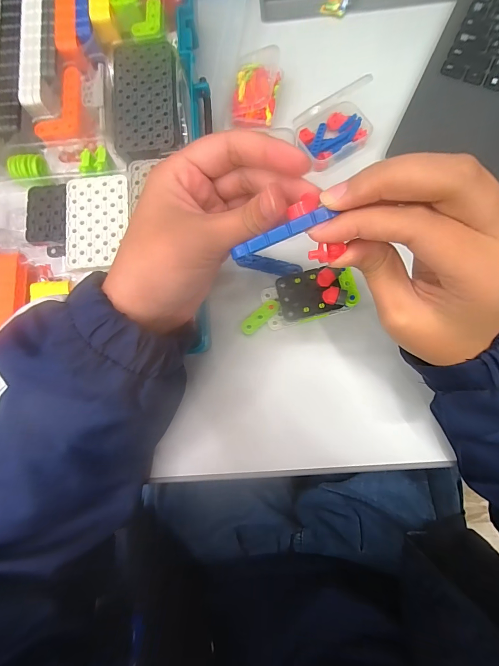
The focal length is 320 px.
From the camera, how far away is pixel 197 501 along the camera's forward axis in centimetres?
39.2

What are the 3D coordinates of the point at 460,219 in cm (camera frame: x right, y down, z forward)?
(8.3, -4.5, 12.6)

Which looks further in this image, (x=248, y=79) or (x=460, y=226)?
(x=248, y=79)

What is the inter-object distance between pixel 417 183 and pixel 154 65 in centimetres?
27.0

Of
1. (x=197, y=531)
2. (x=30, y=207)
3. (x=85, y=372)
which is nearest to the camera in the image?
(x=85, y=372)

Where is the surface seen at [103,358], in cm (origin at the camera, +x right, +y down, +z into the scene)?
(-8.0, 1.4, 17.4)

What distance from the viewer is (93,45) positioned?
0.922 ft

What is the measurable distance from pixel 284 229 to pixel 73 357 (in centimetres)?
12.9

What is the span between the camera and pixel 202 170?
0.559 ft

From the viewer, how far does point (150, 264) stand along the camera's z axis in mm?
168

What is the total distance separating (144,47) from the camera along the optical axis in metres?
0.28

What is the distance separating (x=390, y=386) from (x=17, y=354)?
26.2 centimetres

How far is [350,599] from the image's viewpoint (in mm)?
257

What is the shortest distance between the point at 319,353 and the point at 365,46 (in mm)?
317

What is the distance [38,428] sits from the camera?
190 mm

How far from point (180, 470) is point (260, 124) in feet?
1.06

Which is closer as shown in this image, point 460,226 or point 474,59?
point 460,226

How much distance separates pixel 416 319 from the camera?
0.16 m

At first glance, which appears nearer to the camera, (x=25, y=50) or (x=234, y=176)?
(x=234, y=176)

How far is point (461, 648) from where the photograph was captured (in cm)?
19.5

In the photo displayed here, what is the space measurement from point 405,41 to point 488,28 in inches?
2.88

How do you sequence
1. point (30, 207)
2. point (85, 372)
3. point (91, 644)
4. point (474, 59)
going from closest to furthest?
point (85, 372), point (91, 644), point (30, 207), point (474, 59)

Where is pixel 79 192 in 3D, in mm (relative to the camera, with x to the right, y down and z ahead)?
(-138, -114, 258)
